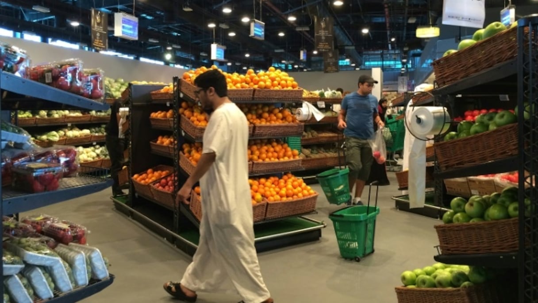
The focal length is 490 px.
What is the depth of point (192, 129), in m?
5.129
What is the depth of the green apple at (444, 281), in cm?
267.2
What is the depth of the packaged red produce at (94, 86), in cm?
256.2
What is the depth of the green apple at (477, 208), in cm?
242.2
